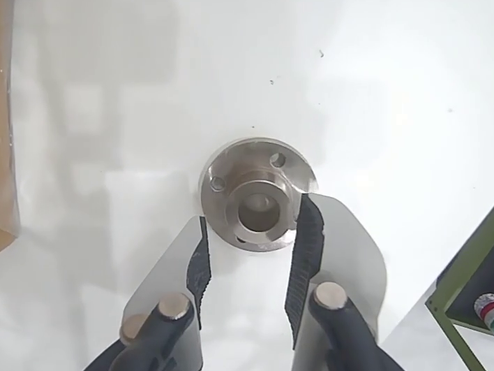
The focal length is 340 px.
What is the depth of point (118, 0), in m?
0.132
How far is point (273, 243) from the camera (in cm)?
16.6
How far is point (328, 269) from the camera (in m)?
0.096
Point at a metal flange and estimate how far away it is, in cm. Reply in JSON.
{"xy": [258, 176], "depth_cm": 14.7}
